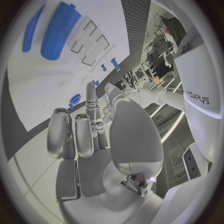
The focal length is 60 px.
[request] Could you check if pixel column 65, row 84 is closer to the camera than 10 centimetres?
[A] No
[B] Yes
[reply] A
[request] From this vantage point, how far off is the board near column 56, row 89?
[A] 36.4 centimetres
[B] 60.6 centimetres
[C] 21.9 centimetres
[D] 13.1 centimetres
[reply] D
[request] Pixel column 55, row 81 — depth?
[A] 5.2 centimetres
[B] 11.3 centimetres
[C] 52.4 centimetres
[D] 24.3 centimetres
[reply] B
[request] 9 centimetres — is pixel column 71, row 74 closer than that to the camera?
[A] Yes
[B] No
[reply] B
